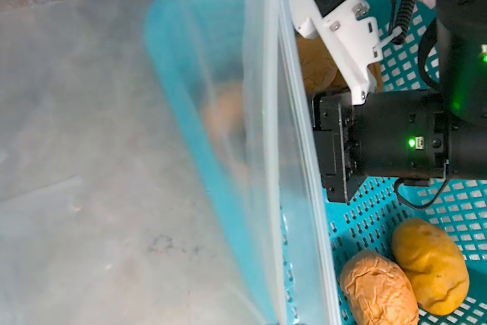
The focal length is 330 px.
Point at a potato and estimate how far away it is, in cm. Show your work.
Pixel: (373, 281)
Endpoints: (352, 314), (411, 289)
Apparent size = √((411 − 352)² + (314 − 289)²) = 64 px
Actual size ≈ 5.7 cm
Depth = focal length × actual size / apparent size = 330 × 5.7 / 64 = 29.4 cm
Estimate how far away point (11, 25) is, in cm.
26.7
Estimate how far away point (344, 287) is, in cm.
31.5
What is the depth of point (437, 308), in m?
0.313
